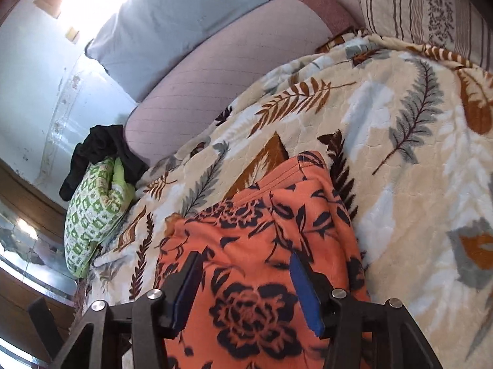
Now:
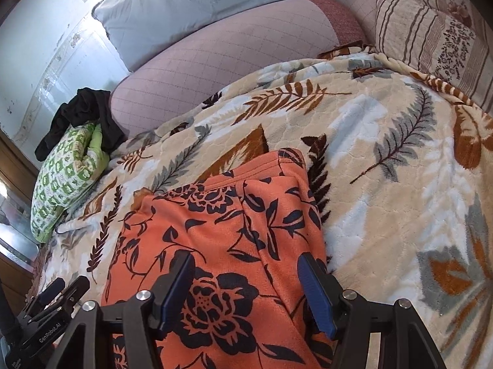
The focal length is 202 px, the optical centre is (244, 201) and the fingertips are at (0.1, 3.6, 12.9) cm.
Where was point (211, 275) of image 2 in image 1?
[251, 288]
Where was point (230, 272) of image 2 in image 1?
[270, 282]
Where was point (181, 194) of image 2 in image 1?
[211, 213]
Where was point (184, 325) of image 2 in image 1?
[231, 339]
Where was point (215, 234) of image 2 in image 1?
[250, 248]
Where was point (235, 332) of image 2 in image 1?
[281, 339]
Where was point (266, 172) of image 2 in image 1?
[290, 179]
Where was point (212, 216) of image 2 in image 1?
[244, 231]
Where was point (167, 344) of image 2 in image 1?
[216, 358]
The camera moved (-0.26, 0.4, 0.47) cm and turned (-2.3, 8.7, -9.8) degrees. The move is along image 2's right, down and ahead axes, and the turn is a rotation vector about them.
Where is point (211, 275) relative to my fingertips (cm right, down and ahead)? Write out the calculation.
Match in image 1: (251, 288)
Lens distortion: small
Without the rotation = (251, 288) rotated by (2.3, -8.7, 9.8) degrees = (206, 277)
Disparity in x = 206 - 211 = -5 px, too small to triangulate
Estimated depth ≈ 13.5 cm
Right of the camera ≈ -2.4 cm
Down from the camera ≈ 5.2 cm
From the fingertips = (right, down, depth) - fingertips = (-2.4, 5.2, 13.5) - (0.1, 3.6, 12.9) = (-2.5, 1.6, 0.6) cm
If I closed now, would that point be between the fingertips? maybe
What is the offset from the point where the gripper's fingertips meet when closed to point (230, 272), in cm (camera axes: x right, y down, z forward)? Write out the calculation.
Match in image 1: (270, 282)
Lens distortion: small
Without the rotation = (270, 282) rotated by (2.3, -8.7, 9.8) degrees = (226, 273)
Disparity in x = 226 - 230 = -4 px, too small to triangulate
Estimated depth ≈ 13.1 cm
Right of the camera ≈ -0.9 cm
Down from the camera ≈ 4.8 cm
From the fingertips = (right, down, depth) - fingertips = (-0.9, 4.8, 13.1) - (0.1, 3.6, 12.9) = (-1.0, 1.2, 0.2) cm
If I closed now, would that point be between the fingertips? maybe
